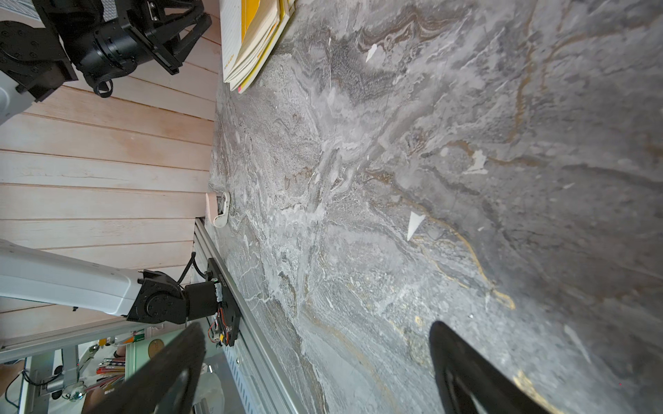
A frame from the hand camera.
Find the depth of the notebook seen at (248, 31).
30.8 centimetres
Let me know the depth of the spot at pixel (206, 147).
65.8 centimetres
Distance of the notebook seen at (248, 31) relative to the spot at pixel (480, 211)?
33.6 centimetres
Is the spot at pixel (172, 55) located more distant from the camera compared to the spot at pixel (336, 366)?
yep
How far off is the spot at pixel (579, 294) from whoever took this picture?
9.8 centimetres
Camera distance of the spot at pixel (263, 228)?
34.0 centimetres
